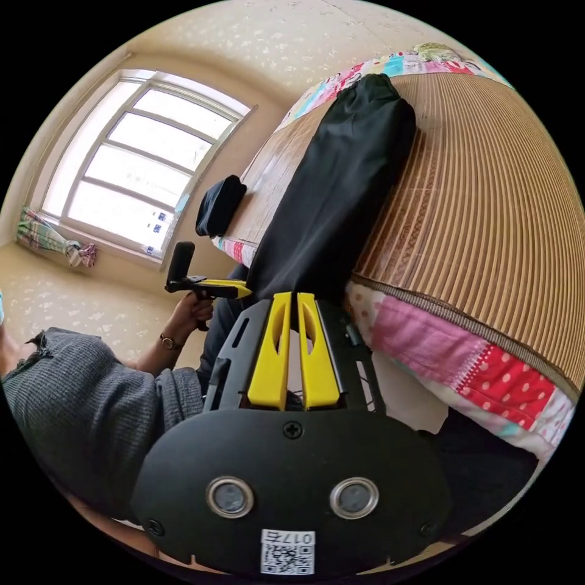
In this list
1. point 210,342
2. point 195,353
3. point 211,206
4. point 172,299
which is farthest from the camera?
point 172,299

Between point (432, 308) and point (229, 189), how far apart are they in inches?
36.55

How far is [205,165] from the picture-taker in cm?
117.3

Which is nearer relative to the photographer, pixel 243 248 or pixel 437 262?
pixel 437 262

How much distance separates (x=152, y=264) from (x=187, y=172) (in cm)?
95.2

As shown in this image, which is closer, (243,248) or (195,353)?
(243,248)

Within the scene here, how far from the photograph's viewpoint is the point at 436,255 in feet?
0.429

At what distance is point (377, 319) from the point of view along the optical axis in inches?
6.92

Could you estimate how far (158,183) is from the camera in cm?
111.5

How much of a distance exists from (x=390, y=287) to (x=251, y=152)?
1.847 m

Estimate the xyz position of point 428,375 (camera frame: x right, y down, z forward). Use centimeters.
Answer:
(13.6, 7.7, 13.2)

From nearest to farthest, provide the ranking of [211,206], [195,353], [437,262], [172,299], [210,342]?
[437,262] < [210,342] < [211,206] < [195,353] < [172,299]

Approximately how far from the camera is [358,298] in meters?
0.197

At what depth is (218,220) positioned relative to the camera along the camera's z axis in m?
0.758

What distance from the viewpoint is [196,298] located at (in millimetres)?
321

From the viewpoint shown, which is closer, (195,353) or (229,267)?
(195,353)

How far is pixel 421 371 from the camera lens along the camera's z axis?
0.138 metres

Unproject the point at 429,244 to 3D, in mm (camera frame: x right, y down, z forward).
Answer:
(139, -56, 138)

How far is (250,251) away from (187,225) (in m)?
1.327

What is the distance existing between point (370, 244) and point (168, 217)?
1827 millimetres

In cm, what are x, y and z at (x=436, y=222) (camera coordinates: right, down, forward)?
(15.2, -8.3, 13.5)

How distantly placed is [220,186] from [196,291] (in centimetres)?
70.6

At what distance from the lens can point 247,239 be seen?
0.528 m
